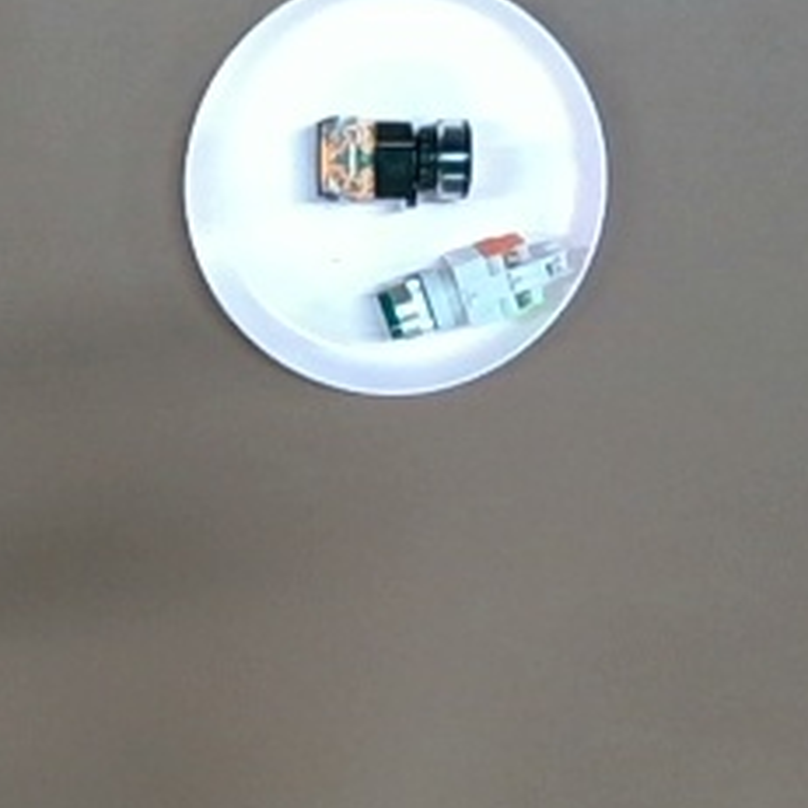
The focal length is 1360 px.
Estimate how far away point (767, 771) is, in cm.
67.2
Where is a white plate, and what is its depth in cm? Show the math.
Position in the image: (379, 47)
Opposite edges: (187, 183), (606, 183)
Apparent span = 606 - 187 = 419 px
Real span ≈ 18.5 cm
Distance = focal length · real span / apparent span = 1360 · 18.5 / 419 = 60.0 cm
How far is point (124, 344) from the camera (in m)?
0.62
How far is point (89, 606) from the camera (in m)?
0.65
